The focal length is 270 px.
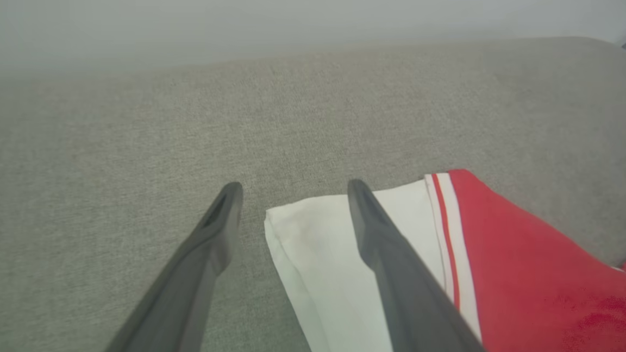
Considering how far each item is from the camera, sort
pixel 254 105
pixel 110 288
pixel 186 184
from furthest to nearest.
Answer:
pixel 254 105 → pixel 186 184 → pixel 110 288

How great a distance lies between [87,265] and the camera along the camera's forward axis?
0.15 metres

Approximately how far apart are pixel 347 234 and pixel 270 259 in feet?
0.17

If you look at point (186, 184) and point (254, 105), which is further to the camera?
point (254, 105)

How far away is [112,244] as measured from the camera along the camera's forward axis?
160mm

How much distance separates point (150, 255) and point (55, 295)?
5.5 centimetres

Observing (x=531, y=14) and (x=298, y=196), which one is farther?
(x=531, y=14)

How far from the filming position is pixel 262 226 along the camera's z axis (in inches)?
6.98

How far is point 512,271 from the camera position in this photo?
17.6 centimetres

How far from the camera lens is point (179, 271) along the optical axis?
67 millimetres

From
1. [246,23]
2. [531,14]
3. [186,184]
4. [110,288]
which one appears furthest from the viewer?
[531,14]

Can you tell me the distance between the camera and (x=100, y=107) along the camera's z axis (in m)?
0.21

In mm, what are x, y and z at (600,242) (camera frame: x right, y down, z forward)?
(237, 55, 211)

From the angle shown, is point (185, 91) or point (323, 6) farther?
point (323, 6)

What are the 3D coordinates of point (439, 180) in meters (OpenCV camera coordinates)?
(0.097, 0.003, 0.207)

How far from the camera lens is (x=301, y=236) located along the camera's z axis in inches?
6.88

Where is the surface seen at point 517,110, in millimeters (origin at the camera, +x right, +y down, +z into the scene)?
(211, -68, 271)

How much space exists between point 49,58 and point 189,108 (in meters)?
0.28

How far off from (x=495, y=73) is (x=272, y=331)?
13.68 inches

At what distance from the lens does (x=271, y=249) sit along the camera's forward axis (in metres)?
0.17

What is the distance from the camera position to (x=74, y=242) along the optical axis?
0.517 feet

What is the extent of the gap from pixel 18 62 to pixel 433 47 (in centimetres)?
53.4

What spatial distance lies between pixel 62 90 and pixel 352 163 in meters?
0.26
